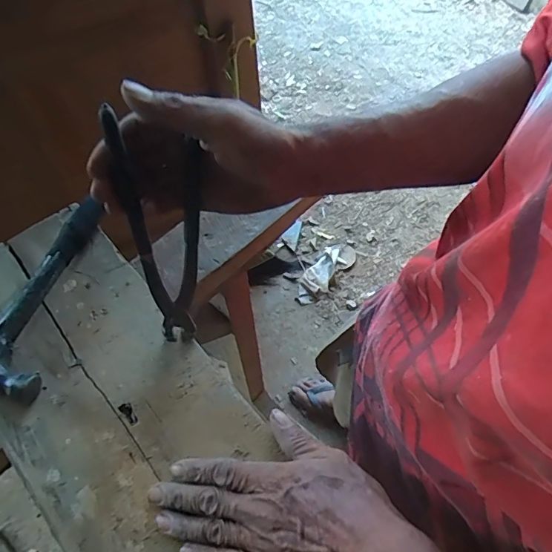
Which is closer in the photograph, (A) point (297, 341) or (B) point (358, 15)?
(A) point (297, 341)

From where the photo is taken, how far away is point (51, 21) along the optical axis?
83.5 cm

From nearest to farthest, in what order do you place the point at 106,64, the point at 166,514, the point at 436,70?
the point at 166,514, the point at 106,64, the point at 436,70

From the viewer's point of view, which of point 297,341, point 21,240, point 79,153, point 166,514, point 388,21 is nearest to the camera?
point 166,514

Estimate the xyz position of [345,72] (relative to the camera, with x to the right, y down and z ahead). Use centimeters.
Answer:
(32.2, -94.6, 209.9)

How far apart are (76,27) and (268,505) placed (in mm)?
920

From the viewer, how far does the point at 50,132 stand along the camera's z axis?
3.408 ft

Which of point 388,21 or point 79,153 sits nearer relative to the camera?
point 79,153

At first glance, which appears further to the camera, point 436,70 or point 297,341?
point 436,70

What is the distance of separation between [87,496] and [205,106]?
32.0cm

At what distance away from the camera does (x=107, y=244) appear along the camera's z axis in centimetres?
50.9

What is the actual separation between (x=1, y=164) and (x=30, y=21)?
353mm

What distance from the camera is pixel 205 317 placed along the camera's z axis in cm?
64.4

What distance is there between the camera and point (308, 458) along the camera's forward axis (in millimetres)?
358

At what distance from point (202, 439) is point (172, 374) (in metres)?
0.067

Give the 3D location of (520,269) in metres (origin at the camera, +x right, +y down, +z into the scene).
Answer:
(0.117, -0.003, 0.216)

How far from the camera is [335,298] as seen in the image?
4.757 ft

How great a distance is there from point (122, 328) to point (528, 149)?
377 millimetres

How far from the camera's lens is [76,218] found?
488 mm

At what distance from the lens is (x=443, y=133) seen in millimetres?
359

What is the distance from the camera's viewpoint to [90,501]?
0.368 meters

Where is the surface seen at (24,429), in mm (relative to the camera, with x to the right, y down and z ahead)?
(-221, 136, 398)

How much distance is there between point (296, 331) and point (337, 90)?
119.6 centimetres
